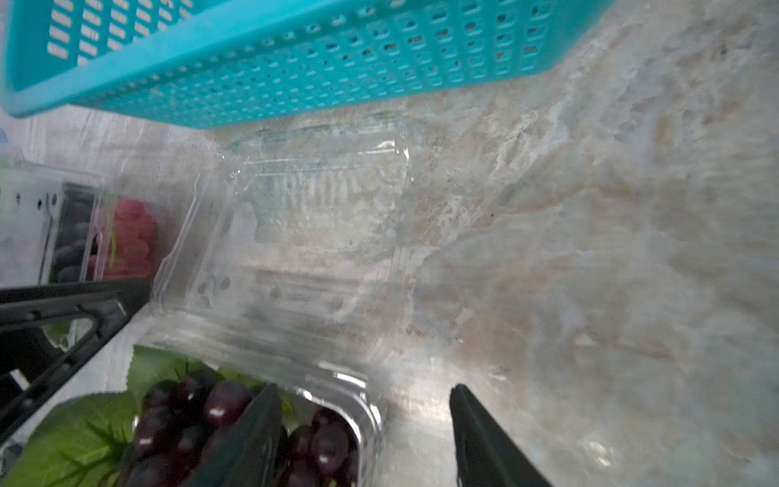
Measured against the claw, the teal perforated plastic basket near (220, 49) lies left.
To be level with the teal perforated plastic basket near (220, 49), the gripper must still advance 6.7 centimetres.
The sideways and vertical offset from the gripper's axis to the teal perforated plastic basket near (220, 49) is 6.4 centimetres to the left and 10.4 centimetres up.
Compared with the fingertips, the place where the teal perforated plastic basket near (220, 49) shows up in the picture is higher.
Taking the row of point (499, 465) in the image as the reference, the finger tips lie above it.
